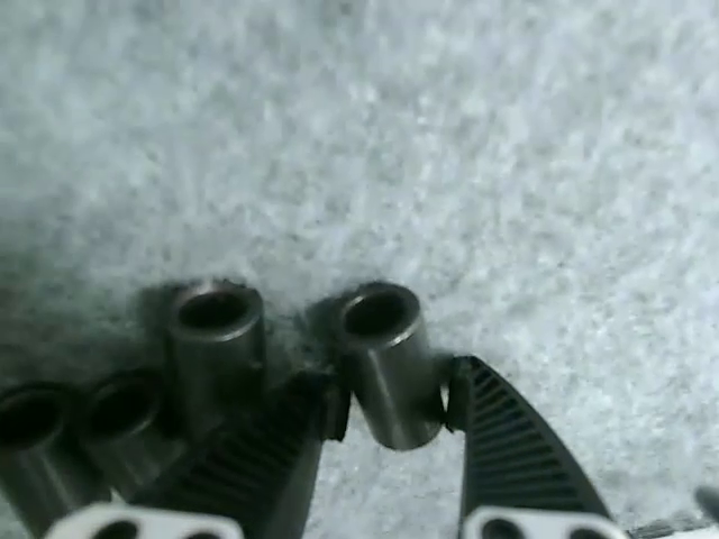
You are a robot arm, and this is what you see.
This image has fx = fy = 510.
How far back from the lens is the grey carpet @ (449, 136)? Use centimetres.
9.9
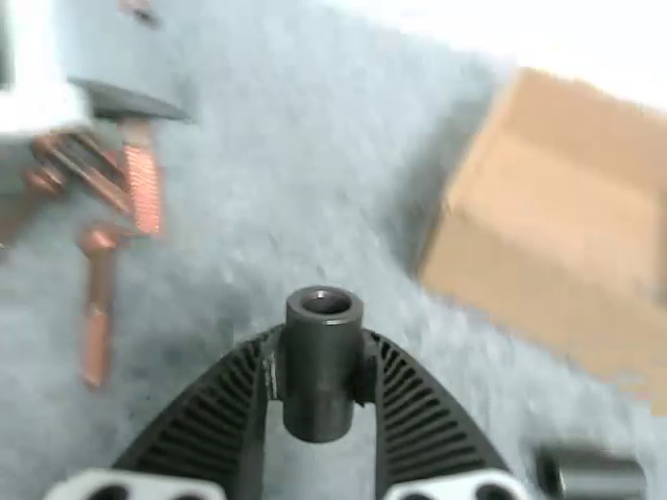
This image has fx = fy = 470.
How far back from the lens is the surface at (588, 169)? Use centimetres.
30.7
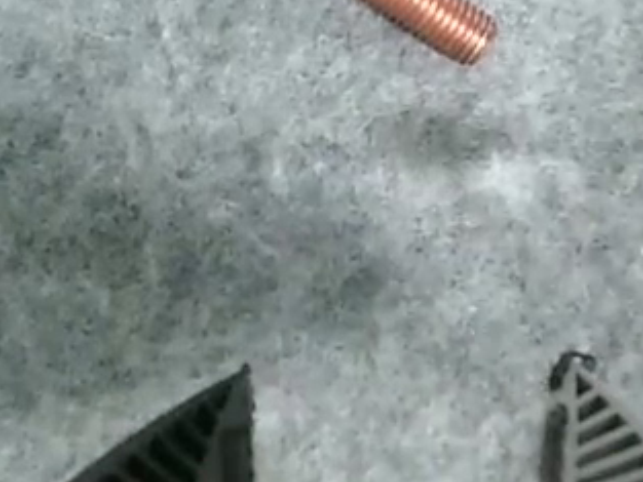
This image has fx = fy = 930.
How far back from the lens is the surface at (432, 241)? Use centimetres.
15.7
